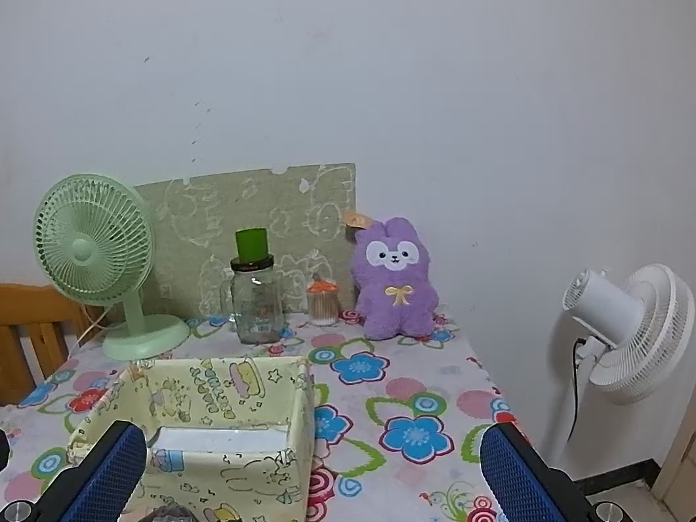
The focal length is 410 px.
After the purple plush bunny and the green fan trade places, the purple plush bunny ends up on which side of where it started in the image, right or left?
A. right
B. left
B. left
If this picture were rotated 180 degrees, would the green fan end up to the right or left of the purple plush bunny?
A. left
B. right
B. right
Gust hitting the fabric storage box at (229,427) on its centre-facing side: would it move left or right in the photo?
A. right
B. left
B. left
